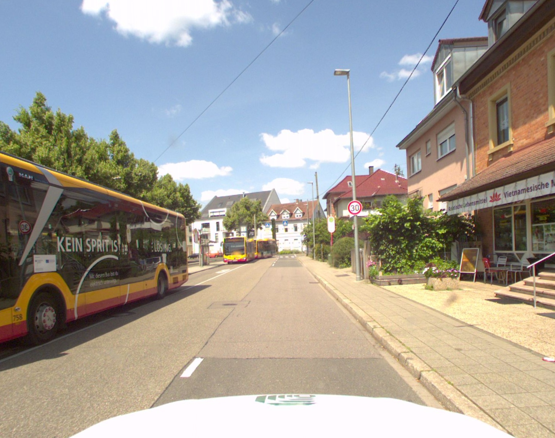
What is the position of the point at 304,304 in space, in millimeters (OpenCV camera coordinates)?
(781, 2454, 10541)

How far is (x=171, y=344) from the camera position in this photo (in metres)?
6.27

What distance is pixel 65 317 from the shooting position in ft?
23.8

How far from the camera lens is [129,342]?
652 cm

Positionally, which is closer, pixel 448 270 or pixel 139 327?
pixel 139 327

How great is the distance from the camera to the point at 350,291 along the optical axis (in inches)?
483

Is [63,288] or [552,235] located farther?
[552,235]

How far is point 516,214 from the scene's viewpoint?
12065 millimetres

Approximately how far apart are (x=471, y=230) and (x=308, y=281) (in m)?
7.64

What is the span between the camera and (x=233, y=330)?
7049 millimetres

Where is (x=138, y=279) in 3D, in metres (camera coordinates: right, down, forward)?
(-4.03, 1.75, 10.65)

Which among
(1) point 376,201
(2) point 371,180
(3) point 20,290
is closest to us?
(3) point 20,290

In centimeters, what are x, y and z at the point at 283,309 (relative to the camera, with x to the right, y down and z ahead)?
(14, 234, 941)

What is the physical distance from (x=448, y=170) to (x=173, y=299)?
1336cm

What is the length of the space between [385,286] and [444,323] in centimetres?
638

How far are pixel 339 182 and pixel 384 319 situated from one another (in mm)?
46305

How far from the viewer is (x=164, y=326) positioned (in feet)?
25.6

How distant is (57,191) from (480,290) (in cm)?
1109

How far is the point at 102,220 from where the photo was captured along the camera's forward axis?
928 centimetres

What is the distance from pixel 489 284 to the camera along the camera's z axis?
11.6 metres

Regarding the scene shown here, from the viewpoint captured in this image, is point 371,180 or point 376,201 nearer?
point 376,201

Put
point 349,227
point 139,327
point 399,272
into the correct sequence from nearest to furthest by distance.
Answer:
1. point 139,327
2. point 399,272
3. point 349,227

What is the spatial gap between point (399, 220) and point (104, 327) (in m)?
10.8
